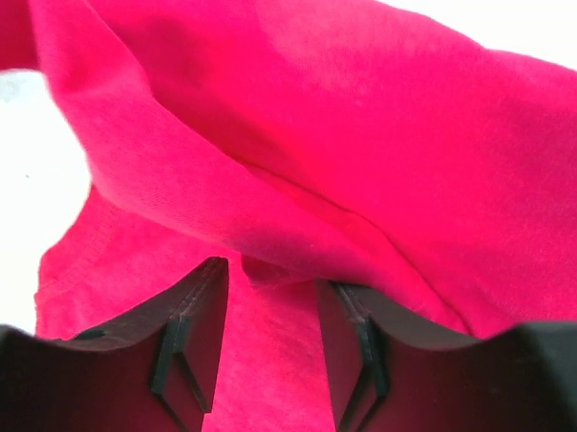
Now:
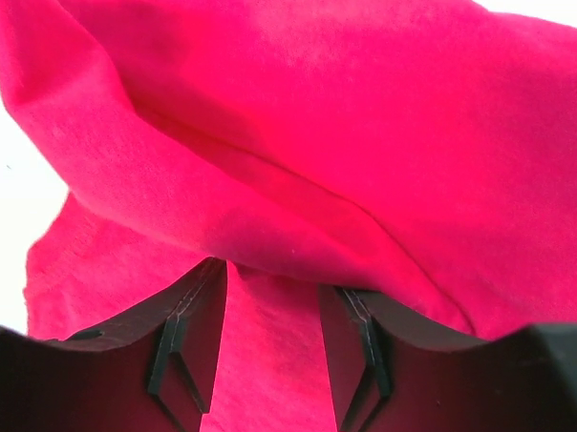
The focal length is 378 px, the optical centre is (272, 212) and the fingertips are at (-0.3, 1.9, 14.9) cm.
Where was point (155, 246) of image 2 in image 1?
[167, 255]
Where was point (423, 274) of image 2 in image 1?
[426, 283]
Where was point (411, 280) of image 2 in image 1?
[414, 289]
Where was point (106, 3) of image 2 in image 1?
[139, 22]
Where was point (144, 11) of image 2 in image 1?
[173, 33]
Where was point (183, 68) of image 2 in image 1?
[208, 88]
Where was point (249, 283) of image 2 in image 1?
[257, 292]
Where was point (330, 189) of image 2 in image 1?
[336, 204]
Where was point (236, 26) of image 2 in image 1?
[256, 50]
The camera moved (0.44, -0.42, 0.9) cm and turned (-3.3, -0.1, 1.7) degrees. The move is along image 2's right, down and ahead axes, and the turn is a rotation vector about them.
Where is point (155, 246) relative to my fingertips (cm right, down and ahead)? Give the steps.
Same point in image 1: (167, 255)
Lens distortion: small
With the camera's turn undone = (167, 255) rotated by (3.3, 0.1, -1.7) degrees = (169, 236)
Disparity in x = 169 - 155 = 14 px
Pixels from centre = 169 - 272 = -103 px
Depth = (focal length · move right - pixels from centre · move ahead) / disparity = (378 · 0.44 - (-103) · 0.9) / 14 = (166.32 - (-92.7)) / 14 = 259.02 / 14 = 18.5 cm
Right of the camera = (x - centre x) · depth / focal length = (155 - 272) · 18.5 / 378 = -5.7 cm
Down from the camera = (y - centre y) · depth / focal length = (246 - 212) · 18.5 / 378 = 1.7 cm
Offset = (right, down, depth) - fingertips = (-5.7, 1.7, 18.5) - (-0.3, 1.9, 14.9) = (-5.4, -0.2, 3.6) cm
Would closing now pinch that exact spot? no
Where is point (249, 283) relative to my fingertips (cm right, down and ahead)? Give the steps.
Same point in image 1: (257, 292)
Lens distortion: small
With the camera's turn undone = (257, 292) rotated by (3.3, 0.1, -1.7) degrees = (260, 270)
Disparity in y = 270 - 283 = -13 px
Pixels from centre = 270 - 212 = 58 px
Depth = (focal length · move down - pixels from centre · move ahead) / disparity = (378 · (-0.42) - 58 · 0.9) / (-13) = (-158.76 - 52.2) / (-13) = -210.96 / (-13) = 16.2 cm
Right of the camera = (x - centre x) · depth / focal length = (249 - 272) · 16.2 / 378 = -1.0 cm
Down from the camera = (y - centre y) · depth / focal length = (283 - 212) · 16.2 / 378 = 3.0 cm
Offset = (right, down, depth) - fingertips = (-1.0, 3.0, 16.2) - (-0.3, 1.9, 14.9) = (-0.7, 1.1, 1.3) cm
Would closing now pinch that exact spot? maybe
